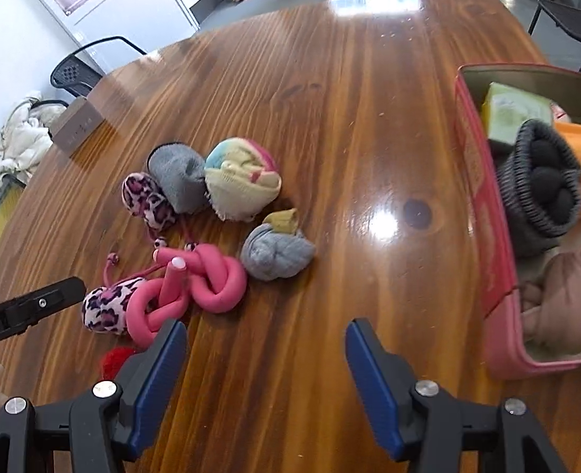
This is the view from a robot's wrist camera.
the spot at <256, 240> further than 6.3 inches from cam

Yes.

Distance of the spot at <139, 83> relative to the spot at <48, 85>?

164.5 centimeters.

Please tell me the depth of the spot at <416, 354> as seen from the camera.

19.1 centimeters.

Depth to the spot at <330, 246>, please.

25.2 centimeters.

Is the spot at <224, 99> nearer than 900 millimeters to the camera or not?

Yes.

